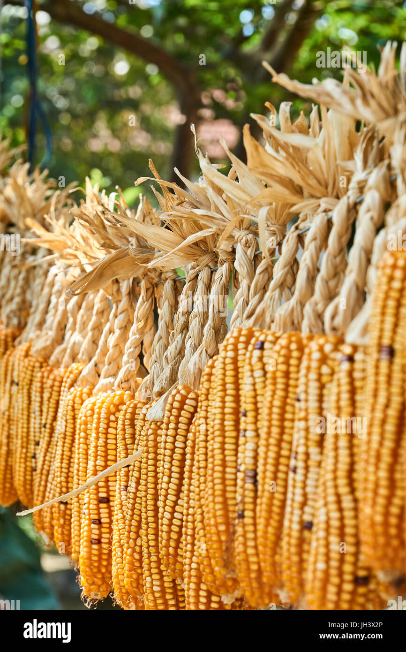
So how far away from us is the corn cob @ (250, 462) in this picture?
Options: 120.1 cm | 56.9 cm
56.9 cm
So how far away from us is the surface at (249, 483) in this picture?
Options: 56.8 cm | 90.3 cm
56.8 cm
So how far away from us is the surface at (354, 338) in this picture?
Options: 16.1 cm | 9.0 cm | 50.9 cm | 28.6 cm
50.9 cm
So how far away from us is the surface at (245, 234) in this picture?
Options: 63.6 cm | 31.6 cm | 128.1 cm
63.6 cm
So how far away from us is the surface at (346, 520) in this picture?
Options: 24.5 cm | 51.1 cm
51.1 cm
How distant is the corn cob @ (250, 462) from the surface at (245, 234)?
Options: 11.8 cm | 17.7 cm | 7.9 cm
17.7 cm
